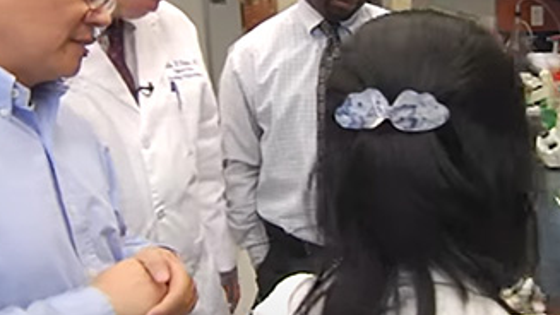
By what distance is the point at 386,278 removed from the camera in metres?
0.74

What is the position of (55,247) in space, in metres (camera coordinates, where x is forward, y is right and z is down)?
(1.00, -0.30, 0.12)

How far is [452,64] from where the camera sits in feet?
2.43

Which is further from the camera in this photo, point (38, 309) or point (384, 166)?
point (38, 309)

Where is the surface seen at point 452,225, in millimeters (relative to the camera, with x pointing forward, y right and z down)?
(737, 184, 72)

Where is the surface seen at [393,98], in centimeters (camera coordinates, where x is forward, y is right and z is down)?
(74, 12, -6)

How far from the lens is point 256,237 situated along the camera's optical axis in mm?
2001

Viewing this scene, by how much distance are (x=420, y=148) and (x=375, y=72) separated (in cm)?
10

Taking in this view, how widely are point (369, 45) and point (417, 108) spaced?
0.34 feet

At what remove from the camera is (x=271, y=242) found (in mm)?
2006

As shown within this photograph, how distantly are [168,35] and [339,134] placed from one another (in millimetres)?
1049

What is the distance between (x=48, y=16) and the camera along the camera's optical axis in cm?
100

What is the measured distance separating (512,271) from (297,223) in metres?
1.14

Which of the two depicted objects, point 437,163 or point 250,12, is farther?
point 250,12

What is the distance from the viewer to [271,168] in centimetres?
192

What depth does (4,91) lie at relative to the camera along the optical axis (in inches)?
39.2

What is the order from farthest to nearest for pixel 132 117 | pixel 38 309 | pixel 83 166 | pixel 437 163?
pixel 132 117
pixel 83 166
pixel 38 309
pixel 437 163

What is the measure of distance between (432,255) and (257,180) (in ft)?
4.13

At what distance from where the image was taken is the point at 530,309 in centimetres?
119

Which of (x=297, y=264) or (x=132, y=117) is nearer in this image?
(x=132, y=117)

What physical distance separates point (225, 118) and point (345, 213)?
3.99 ft

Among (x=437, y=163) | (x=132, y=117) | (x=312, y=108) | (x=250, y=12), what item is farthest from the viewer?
(x=250, y=12)

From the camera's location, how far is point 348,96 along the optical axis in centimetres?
76
